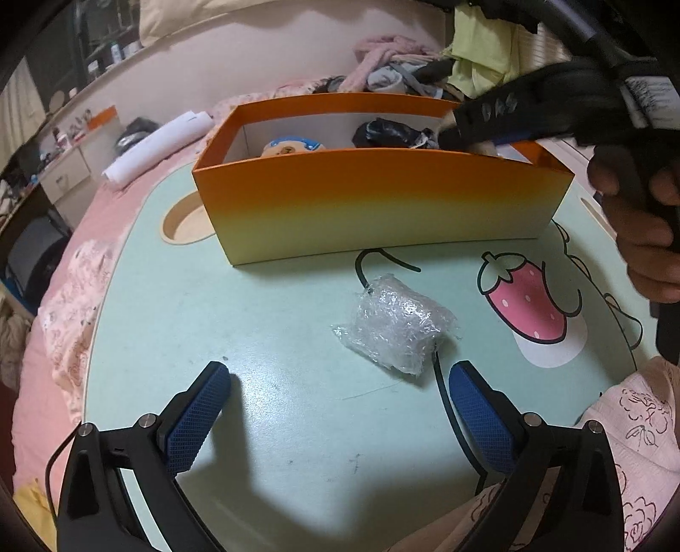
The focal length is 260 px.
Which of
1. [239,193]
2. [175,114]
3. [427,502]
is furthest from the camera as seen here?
[175,114]

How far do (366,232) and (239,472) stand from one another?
0.140 meters

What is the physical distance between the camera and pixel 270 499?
0.081 m

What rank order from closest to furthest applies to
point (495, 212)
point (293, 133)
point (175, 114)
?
point (495, 212)
point (293, 133)
point (175, 114)

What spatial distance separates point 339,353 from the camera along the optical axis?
0.400 feet

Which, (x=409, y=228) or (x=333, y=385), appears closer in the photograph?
(x=333, y=385)

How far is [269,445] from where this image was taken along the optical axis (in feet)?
0.316

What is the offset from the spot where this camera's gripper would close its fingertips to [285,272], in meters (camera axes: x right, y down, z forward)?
(-0.031, -0.044, 0.020)

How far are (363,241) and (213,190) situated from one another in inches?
3.48

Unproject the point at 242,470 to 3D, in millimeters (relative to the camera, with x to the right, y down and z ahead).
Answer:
(-43, 80, 89)

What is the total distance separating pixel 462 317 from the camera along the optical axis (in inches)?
5.17

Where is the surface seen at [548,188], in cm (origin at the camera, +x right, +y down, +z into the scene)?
(14.5, -7.0, 12.9)

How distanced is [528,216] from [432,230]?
0.083m

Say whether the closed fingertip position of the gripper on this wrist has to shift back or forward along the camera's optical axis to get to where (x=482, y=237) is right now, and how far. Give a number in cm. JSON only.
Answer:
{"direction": "forward", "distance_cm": 3.3}

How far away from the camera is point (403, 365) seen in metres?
0.106

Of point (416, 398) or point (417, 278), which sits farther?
point (417, 278)

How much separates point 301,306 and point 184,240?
0.112 metres

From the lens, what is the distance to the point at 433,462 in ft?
0.294

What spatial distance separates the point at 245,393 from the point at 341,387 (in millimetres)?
45

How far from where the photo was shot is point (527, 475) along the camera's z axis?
0.038 metres

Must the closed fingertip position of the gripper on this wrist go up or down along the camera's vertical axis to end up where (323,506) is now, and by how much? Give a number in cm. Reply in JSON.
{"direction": "down", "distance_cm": 5.5}

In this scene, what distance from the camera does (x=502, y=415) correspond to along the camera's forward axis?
0.063m

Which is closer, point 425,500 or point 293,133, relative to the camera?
point 425,500

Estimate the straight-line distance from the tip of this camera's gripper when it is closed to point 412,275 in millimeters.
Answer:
62

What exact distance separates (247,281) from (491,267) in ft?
0.507

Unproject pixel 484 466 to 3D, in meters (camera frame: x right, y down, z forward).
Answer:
(0.066, 0.081, 0.085)

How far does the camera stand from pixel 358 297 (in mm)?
140
